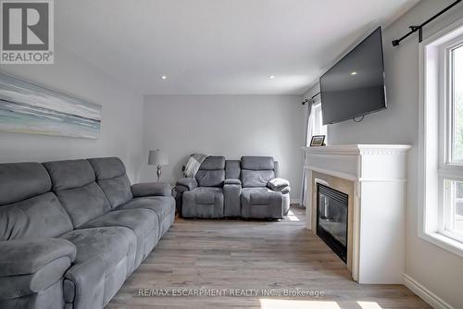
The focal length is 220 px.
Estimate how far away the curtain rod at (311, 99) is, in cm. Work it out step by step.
Endpoints: (301, 103), (320, 93)
Real span ≈ 40.8 cm
Apparent span = sqrt((320 - 301)^2 + (103 - 93)^2) = 21 px
Distance = focal length * real span / apparent span = 220 * 40.8 / 21 = 427.4 cm
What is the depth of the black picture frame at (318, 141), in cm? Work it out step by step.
Endpoints: (310, 140), (324, 140)
Real span ≈ 22.6 cm
Apparent span = 324 - 310 = 14 px
Distance = focal length * real span / apparent span = 220 * 22.6 / 14 = 355.1 cm
